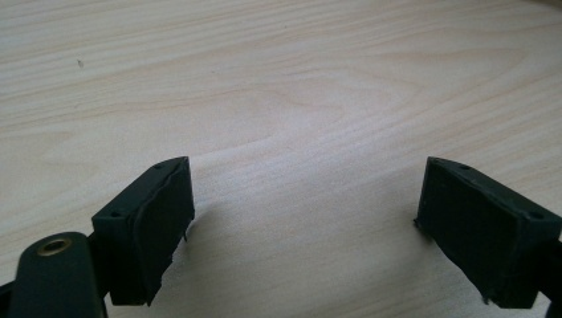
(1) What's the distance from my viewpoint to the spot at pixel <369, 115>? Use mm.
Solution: 124 mm
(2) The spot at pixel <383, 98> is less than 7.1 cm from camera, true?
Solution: no
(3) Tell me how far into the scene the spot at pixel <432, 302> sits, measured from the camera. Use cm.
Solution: 9.0 cm
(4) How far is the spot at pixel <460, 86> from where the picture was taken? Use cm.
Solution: 13.0 cm
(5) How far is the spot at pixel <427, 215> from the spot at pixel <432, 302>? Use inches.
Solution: 1.1 in
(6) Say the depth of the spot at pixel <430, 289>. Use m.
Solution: 0.092 m
